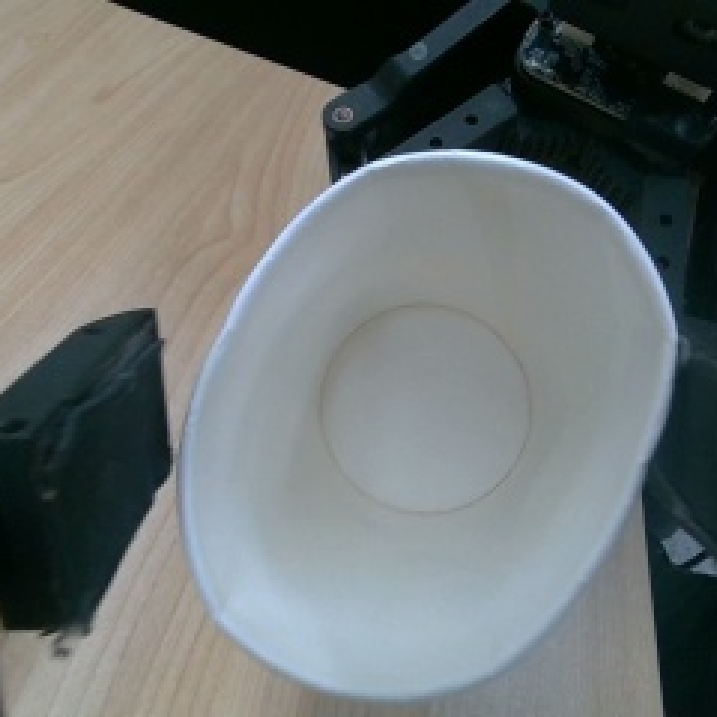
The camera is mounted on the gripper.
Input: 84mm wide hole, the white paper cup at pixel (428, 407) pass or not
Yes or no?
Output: Yes.
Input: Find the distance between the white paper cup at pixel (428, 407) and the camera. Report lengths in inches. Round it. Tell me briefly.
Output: The distance from the camera to the white paper cup at pixel (428, 407) is 5in.
